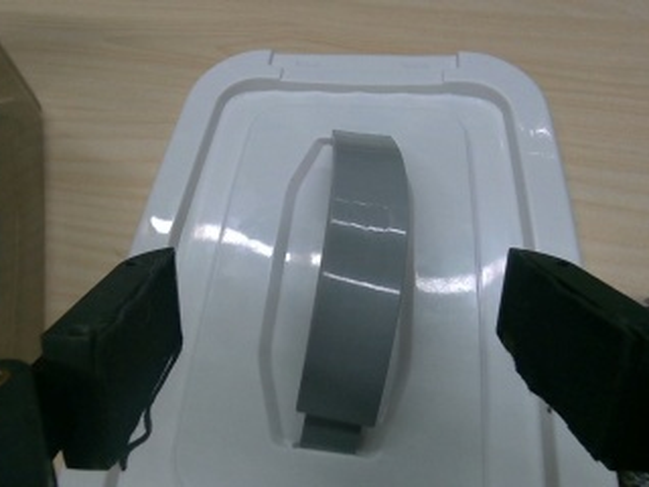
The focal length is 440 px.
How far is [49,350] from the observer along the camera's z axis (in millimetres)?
62

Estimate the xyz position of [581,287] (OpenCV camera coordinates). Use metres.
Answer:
(0.044, 0.008, 0.078)

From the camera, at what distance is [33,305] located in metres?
0.177

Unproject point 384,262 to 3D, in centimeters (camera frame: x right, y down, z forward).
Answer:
(1.8, 0.6, 13.3)

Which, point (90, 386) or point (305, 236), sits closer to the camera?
point (90, 386)

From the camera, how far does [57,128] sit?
0.736ft

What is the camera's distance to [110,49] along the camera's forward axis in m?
0.252

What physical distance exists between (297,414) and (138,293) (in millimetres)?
97

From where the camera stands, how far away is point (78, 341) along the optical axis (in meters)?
0.061

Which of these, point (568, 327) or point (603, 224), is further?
point (603, 224)

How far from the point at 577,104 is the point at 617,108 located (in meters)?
0.018

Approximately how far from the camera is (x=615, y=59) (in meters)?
0.227

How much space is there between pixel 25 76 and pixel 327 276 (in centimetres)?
23.5

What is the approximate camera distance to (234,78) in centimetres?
23.1

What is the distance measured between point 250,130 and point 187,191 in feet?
0.148

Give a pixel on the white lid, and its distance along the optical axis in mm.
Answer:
(359,252), 133 mm

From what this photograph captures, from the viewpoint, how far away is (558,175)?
0.195 meters

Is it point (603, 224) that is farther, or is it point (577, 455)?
point (603, 224)
